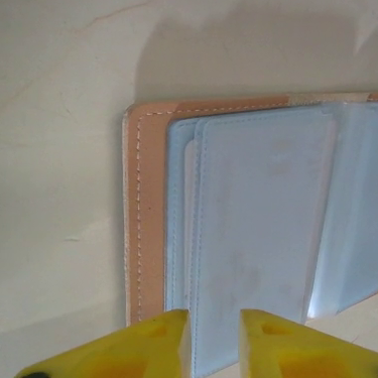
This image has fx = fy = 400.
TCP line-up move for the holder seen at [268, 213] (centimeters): right 1.9 / up 0.3
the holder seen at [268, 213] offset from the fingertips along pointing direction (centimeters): 5.0
